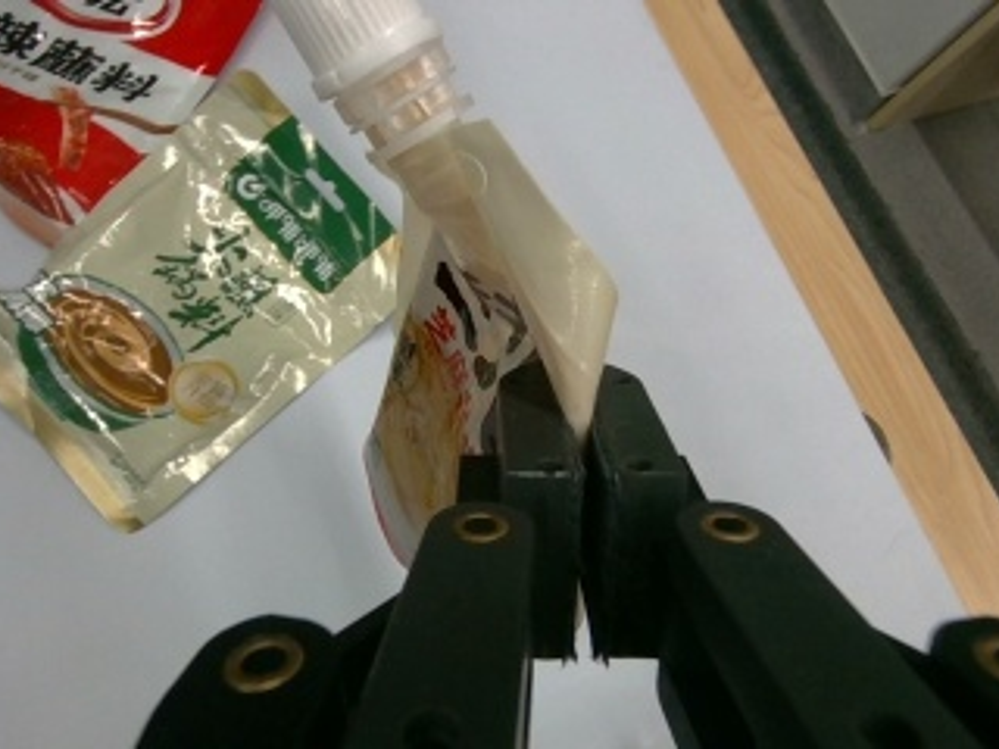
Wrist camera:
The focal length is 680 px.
The width of the green packet is 119 mm.
The green packet appears at a camera distance of 309 mm.
The estimated depth of the red pouch from the camera is 306 mm.
Measured end to end, the green packet is approximately 174 mm.
